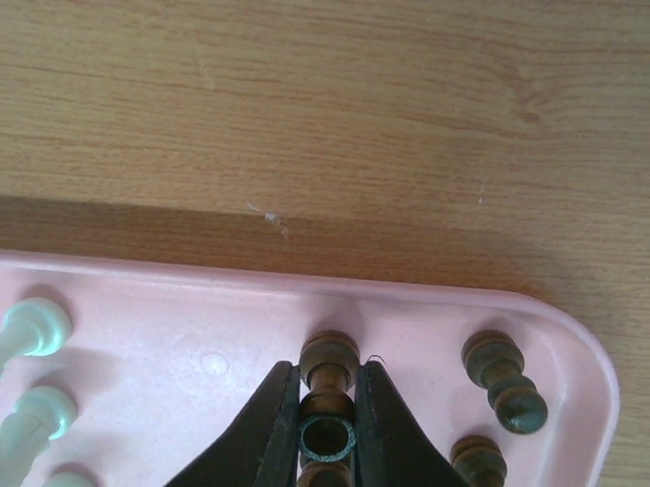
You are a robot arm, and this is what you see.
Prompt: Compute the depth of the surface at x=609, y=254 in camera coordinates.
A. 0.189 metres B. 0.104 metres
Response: B. 0.104 metres

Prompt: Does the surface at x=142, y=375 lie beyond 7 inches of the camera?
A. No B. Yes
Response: A. No

